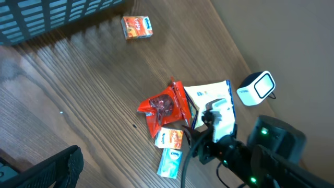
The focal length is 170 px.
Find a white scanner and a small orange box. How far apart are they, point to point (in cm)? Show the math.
White scanner: pixel (257, 87), depth ≈ 61.9 cm
Small orange box: pixel (136, 27), depth ≈ 43.5 cm
Difference in the image plane ≈ 43.3 cm
Depth difference = 61.9 - 43.5 = 18.4 cm
Distance = √(difference in the image plane² + depth difference²) = √(43.3² + 18.4²) = 47.0 cm
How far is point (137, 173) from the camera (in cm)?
42.8
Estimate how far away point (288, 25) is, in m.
0.55
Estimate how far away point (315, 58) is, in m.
0.56
